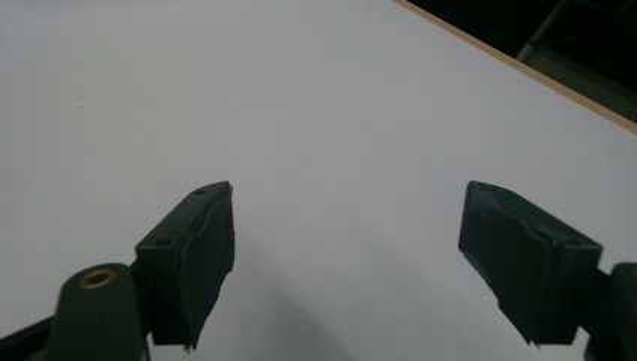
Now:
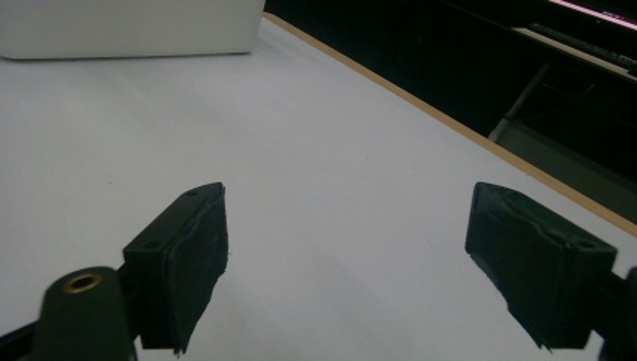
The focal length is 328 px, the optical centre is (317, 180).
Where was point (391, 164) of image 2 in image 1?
[403, 83]
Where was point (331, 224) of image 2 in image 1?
[335, 147]
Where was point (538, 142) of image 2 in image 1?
[564, 68]
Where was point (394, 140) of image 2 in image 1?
[406, 58]
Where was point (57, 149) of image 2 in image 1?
[17, 72]
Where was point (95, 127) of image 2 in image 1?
[61, 48]
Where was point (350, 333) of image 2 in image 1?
[358, 259]
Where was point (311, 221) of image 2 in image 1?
[313, 144]
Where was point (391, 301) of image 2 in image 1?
[403, 226]
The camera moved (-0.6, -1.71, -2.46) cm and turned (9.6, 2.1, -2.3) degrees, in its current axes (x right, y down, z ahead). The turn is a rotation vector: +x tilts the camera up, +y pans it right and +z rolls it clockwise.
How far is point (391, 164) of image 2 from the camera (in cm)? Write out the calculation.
Match in image 1: (403, 83)
Lens distortion: small
Without the rotation = (403, 83) rotated by (-9.6, -2.1, 2.3) degrees = (390, 144)
Shift in y = 144 - 164 = -20 px
Pixels from centre = 144 - 180 = -36 px
Depth = (focal length * move down - pixels from centre * move ahead) / shift = (328 * (-1.71) - (-36) * (-2.46)) / (-20) = (-560.88 - 88.56) / (-20) = -649.44 / (-20) = 32.5 cm
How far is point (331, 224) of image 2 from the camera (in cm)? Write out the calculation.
Match in image 1: (335, 147)
Lens distortion: small
Without the rotation = (335, 147) rotated by (-9.6, -2.1, 2.3) degrees = (323, 203)
Shift in y = 203 - 224 = -21 px
Pixels from centre = 203 - 180 = 23 px
Depth = (focal length * move down - pixels from centre * move ahead) / shift = (328 * (-1.71) - 23 * (-2.46)) / (-21) = (-560.88 - (-56.58)) / (-21) = -504.3 / (-21) = 24.0 cm
